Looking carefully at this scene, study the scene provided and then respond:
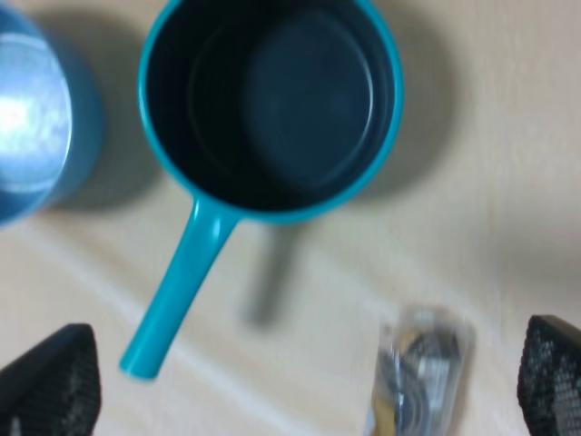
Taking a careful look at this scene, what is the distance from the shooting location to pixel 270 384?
0.323 metres

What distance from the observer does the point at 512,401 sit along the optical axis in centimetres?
32.0

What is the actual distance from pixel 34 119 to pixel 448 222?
230 mm

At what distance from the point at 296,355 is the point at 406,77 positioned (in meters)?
0.166

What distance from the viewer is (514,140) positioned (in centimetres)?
29.6

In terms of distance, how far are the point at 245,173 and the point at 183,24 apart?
8.1 cm

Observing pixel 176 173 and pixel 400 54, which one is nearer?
pixel 176 173

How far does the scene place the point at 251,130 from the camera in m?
0.297

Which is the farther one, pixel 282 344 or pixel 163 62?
pixel 282 344

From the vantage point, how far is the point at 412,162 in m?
0.300

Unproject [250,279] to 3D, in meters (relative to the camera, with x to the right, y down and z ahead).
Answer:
(-0.024, 0.034, 0.313)

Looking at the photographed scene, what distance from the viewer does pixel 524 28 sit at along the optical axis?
0.287 meters

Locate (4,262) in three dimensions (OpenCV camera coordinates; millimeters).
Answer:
(-163, 25, 316)

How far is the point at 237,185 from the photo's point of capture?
0.949 ft

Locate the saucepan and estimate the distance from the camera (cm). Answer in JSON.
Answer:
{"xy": [273, 101], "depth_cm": 29.5}

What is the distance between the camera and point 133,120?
11.82 inches

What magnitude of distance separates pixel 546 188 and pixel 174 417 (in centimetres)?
24.7
